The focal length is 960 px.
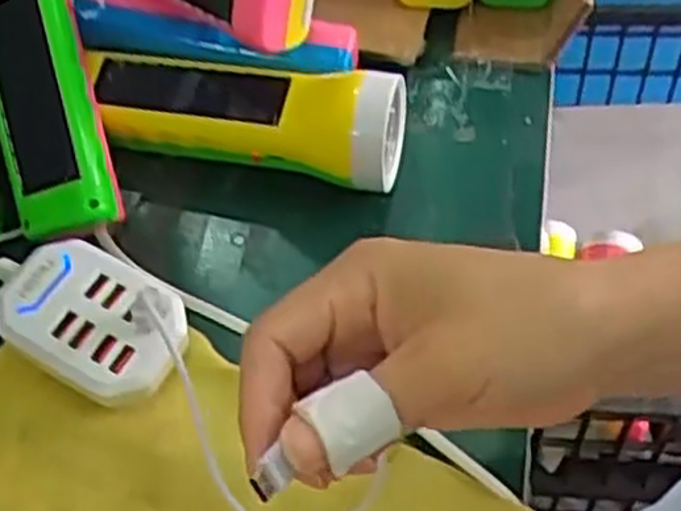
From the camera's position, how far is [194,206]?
44.7 centimetres

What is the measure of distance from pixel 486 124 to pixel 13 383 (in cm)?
25.6

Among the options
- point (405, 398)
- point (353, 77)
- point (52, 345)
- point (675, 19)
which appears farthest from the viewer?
point (675, 19)

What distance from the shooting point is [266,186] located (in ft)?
1.474

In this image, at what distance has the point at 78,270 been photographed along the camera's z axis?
1.276 ft

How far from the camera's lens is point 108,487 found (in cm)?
36.3

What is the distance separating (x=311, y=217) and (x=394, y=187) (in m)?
0.042

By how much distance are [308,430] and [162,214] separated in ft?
0.677

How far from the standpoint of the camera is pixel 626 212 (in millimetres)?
924

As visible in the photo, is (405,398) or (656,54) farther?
(656,54)

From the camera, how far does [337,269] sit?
0.287 metres

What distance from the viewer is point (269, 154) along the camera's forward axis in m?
0.437

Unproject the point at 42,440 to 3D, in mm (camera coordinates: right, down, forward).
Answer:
(-117, 73, 375)

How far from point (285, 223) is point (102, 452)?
5.40 inches

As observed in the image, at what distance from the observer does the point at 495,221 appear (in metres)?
0.459

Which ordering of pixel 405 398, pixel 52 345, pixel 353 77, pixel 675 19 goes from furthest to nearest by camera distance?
1. pixel 675 19
2. pixel 353 77
3. pixel 52 345
4. pixel 405 398

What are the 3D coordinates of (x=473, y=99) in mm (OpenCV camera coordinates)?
(68, -80, 490)

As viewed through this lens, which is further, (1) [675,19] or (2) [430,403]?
(1) [675,19]

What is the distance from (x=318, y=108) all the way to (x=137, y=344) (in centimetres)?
13.5

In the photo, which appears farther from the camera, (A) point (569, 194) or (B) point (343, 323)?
(A) point (569, 194)

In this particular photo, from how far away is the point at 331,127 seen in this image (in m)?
0.429

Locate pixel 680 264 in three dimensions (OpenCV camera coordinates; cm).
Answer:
(10.9, 0.3, 30.9)
